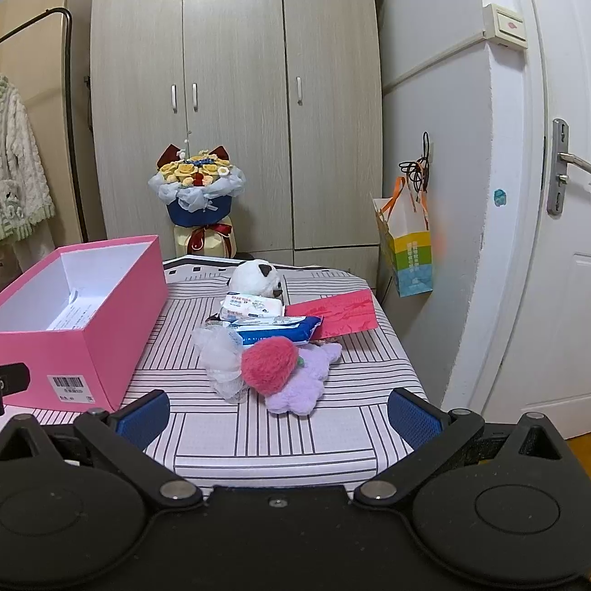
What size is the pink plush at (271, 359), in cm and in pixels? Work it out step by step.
True size ≈ 5.8 cm
Edges: (250, 385), (288, 339)
Size in pixels = √((288 - 250)² + (385 - 339)²) = 60 px
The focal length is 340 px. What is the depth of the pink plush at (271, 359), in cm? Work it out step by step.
Distance = focal length × true size / size in pixels = 340 × 5.8 / 60 = 32.9 cm
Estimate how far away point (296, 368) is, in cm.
34.1
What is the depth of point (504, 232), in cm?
59.6
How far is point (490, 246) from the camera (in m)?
0.62
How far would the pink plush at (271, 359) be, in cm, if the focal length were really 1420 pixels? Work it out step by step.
Distance = focal length × true size / size in pixels = 1420 × 5.8 / 60 = 137.3 cm
